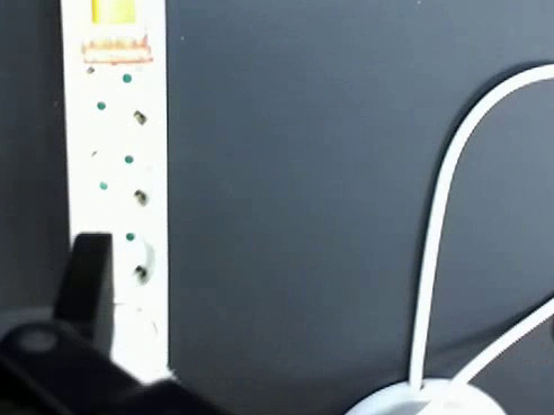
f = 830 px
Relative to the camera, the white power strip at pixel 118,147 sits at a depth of forty-two centimetres.
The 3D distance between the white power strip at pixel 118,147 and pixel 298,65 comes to eleven centimetres.
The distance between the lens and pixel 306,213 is forty-eight centimetres.
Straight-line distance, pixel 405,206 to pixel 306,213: six centimetres.
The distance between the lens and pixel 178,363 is forty-nine centimetres.
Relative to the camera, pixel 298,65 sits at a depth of forty-five centimetres.
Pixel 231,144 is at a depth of forty-six centimetres.
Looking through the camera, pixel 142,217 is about forty-three centimetres away.
